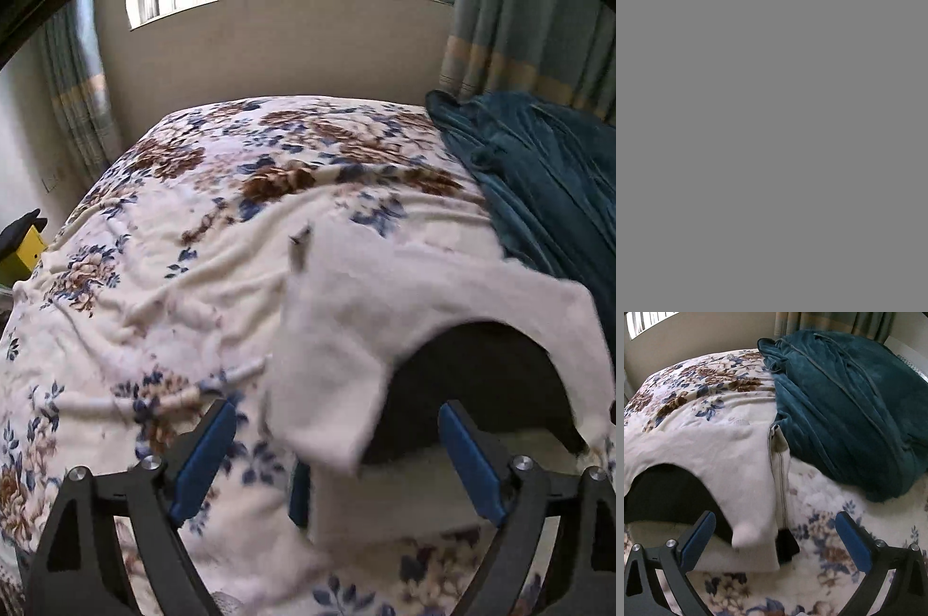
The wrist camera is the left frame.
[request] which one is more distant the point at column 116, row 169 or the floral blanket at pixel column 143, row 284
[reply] The point at column 116, row 169
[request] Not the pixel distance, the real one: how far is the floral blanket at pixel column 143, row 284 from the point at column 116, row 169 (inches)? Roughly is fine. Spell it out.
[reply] Twenty-two inches
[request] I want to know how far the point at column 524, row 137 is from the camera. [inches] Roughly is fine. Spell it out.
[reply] Seventeen inches
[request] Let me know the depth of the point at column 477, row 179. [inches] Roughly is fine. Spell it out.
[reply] Nineteen inches
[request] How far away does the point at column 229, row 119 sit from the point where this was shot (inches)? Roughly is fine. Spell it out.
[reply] Twenty-nine inches
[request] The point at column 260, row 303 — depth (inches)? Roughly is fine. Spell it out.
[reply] Fourteen inches
